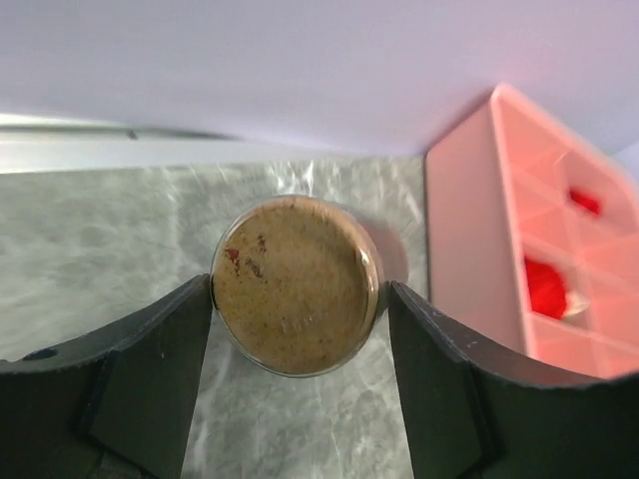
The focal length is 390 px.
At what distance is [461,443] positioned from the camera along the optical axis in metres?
0.072

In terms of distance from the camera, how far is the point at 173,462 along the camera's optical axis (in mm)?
106

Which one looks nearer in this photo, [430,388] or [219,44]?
[430,388]

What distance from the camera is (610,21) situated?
268 millimetres

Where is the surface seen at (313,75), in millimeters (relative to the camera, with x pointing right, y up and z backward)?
(-3, 100, -233)

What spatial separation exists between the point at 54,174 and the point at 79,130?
33 millimetres

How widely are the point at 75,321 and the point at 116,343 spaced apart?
121 mm

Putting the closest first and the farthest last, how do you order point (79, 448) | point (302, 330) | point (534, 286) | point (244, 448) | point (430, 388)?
1. point (79, 448)
2. point (430, 388)
3. point (302, 330)
4. point (244, 448)
5. point (534, 286)

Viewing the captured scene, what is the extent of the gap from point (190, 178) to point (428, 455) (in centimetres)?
19.9

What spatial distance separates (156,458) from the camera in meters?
0.094

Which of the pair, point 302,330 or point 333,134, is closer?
point 302,330

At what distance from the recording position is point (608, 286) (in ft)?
1.165

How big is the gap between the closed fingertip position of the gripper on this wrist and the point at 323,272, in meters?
0.013

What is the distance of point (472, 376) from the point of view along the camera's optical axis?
0.222 ft

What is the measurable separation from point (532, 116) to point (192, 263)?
0.984 feet

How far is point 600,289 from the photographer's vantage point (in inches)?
14.11

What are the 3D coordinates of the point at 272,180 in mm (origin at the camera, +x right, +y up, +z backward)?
(-32, 42, -268)

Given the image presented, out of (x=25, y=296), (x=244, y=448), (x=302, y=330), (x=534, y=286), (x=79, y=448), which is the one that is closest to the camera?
(x=79, y=448)

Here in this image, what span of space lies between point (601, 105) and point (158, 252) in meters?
0.479

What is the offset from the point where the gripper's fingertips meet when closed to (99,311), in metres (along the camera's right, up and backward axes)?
(-0.100, -0.016, -0.038)

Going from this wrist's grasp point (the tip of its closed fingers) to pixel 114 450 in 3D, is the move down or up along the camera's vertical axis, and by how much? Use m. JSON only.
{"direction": "down", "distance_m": 0.023}

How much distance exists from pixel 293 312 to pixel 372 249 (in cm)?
3.8

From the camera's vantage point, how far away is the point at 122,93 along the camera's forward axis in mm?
207

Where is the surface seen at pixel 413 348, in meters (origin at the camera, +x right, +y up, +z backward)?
(0.026, -0.029, -0.107)

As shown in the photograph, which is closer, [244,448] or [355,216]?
[244,448]

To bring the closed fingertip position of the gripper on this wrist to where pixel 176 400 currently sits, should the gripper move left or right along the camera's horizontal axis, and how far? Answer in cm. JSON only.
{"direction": "left", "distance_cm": 3.3}

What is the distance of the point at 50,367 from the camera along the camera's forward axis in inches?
2.52
